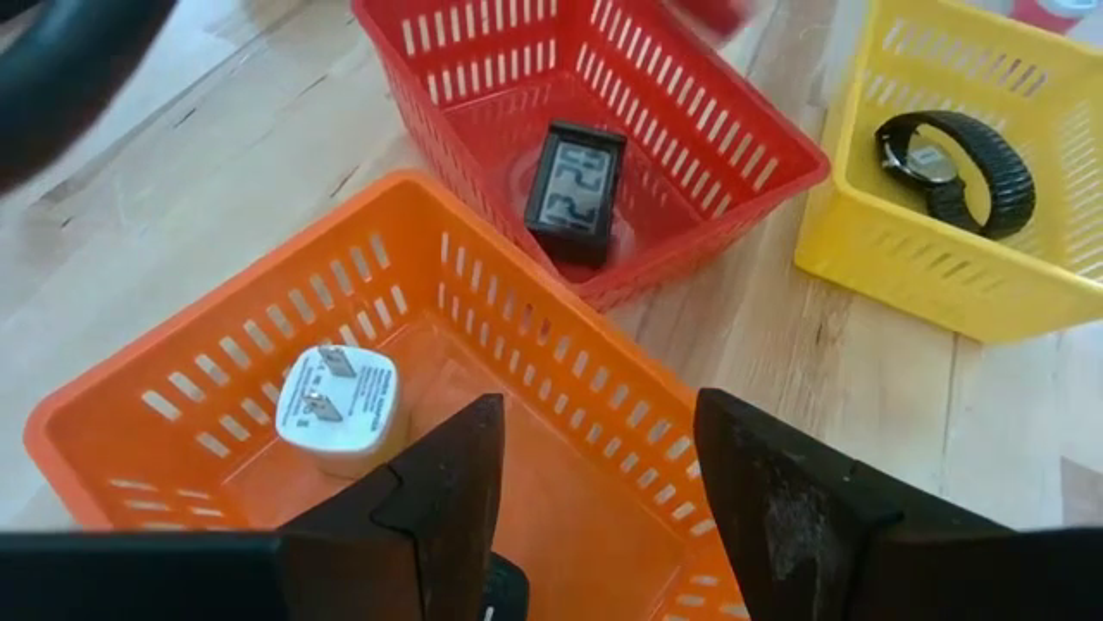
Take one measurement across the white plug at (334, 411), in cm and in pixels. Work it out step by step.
Actual size ≈ 3.3 cm
Edges: (276, 411), (400, 411)
Apparent size = 400 − 276 = 124 px
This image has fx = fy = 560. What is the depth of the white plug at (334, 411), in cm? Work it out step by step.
Depth = focal length × actual size / apparent size = 560 × 3.3 / 124 = 14.9 cm
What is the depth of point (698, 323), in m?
0.22
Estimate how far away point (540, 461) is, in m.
0.19
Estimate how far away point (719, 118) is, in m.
0.22
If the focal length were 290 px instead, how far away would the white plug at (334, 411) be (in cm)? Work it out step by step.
Depth = focal length × actual size / apparent size = 290 × 3.3 / 124 = 7.7 cm
